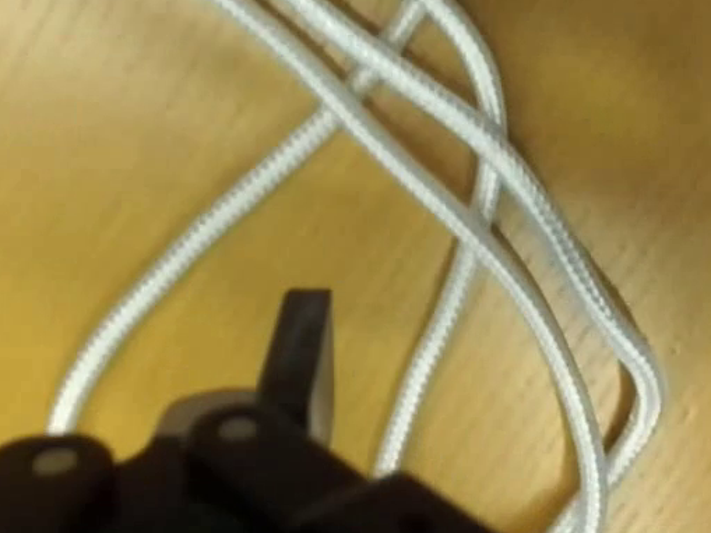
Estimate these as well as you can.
- How far is the point at <428, 11> from where the picture was taken? Reply in plain English.
- From the viewpoint of this photo, the point at <428, 11> is 211 millimeters away.
- So how far away from us is the point at <214, 512> in this picture? Reply in plain English.
- The camera sees the point at <214, 512> at a depth of 114 millimeters.
- Compute the depth of the point at <122, 256> in camera coordinates. Reply in plain English.
- The point at <122, 256> sits 232 millimeters from the camera.
- Camera distance of the point at <76, 207>? Reply in plain English.
- The estimated depth of the point at <76, 207> from the camera is 229 millimeters.
- camera to the point at <284, 113> distance pls
Reply in plain English.
- From the lens, the point at <284, 113> is about 221 millimeters away.
- At what distance from the camera does the point at <221, 290> appear? Reply in plain English.
- The point at <221, 290> appears at a camera distance of 233 millimeters.
